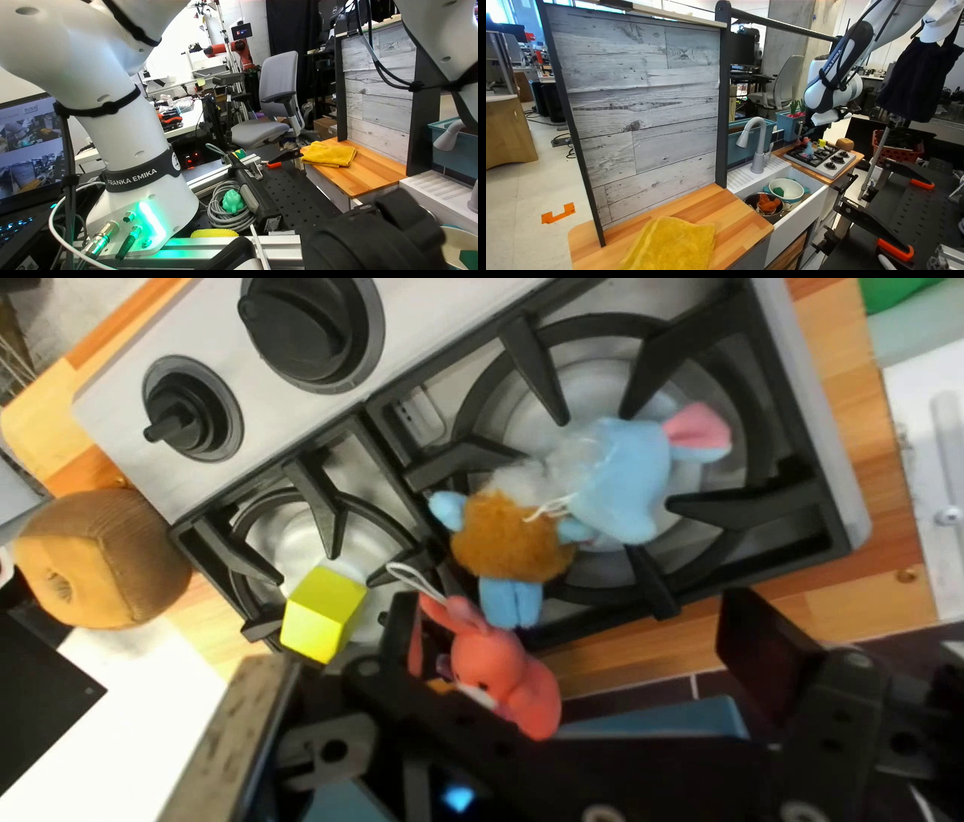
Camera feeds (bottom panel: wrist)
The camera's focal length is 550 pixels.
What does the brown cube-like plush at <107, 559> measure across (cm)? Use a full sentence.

To grasp the brown cube-like plush at <107, 559>, the gripper must open about 7.4 cm.

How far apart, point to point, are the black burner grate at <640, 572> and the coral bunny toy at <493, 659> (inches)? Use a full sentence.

As the crow flies, the black burner grate at <640, 572> to the coral bunny toy at <493, 659> is 2.7 in.

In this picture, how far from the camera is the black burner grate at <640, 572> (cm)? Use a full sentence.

Looking through the camera, the black burner grate at <640, 572> is about 21.2 cm away.

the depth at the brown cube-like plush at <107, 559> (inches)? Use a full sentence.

The brown cube-like plush at <107, 559> sits 10.3 in from the camera.

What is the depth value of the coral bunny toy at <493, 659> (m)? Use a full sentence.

From the viewpoint of this photo, the coral bunny toy at <493, 659> is 0.229 m away.

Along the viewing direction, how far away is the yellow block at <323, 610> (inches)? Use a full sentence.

From the viewpoint of this photo, the yellow block at <323, 610> is 9.7 in away.

